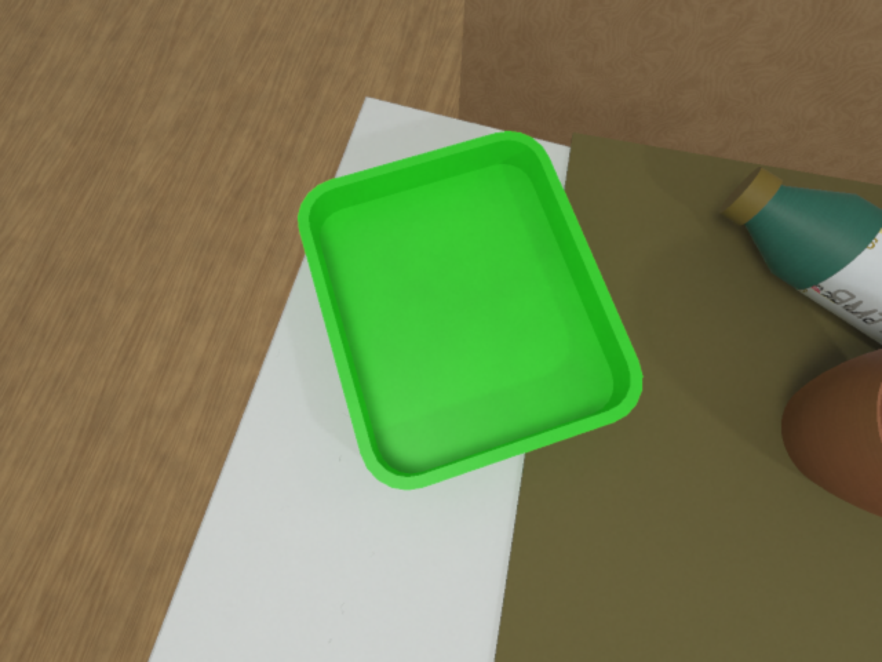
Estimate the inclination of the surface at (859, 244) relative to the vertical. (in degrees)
approx. 64 deg
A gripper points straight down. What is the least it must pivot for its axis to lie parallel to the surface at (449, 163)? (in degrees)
approx. 0 deg
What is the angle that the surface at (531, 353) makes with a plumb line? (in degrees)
approx. 90 deg
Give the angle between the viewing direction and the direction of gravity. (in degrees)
approx. 14 deg
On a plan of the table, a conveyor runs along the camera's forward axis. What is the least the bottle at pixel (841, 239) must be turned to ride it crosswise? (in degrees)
approx. 38 deg
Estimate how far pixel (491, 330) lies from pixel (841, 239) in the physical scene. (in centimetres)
approx. 18.1 cm
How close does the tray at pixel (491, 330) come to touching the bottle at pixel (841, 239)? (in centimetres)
approx. 8.3 cm
